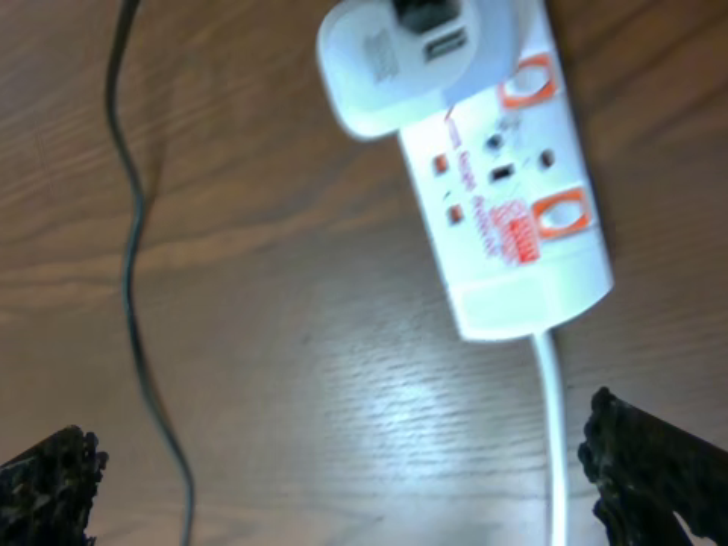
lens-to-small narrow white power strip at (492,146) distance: 19.9 cm
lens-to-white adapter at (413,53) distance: 17.0 cm
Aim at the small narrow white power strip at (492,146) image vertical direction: up
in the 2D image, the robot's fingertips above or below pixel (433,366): below
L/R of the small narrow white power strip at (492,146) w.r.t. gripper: right
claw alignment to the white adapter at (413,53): right 3.2 cm, up 6.9 cm
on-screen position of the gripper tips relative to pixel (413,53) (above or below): below
